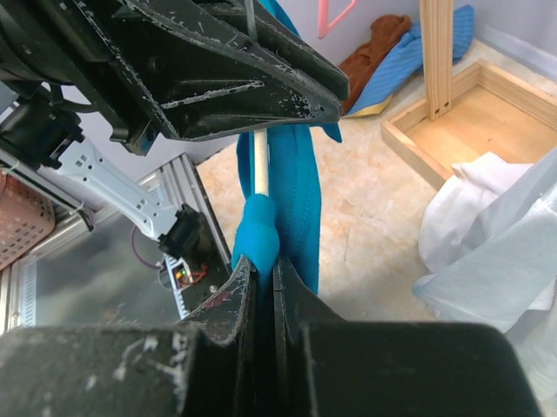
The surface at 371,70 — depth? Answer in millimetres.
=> 749 mm
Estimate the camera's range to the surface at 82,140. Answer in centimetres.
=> 45.4 cm
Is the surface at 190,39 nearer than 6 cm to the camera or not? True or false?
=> False
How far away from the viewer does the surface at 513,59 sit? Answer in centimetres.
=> 71.0 cm
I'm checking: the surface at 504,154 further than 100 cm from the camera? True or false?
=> False
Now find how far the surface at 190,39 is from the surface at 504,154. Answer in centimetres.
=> 64.4 cm
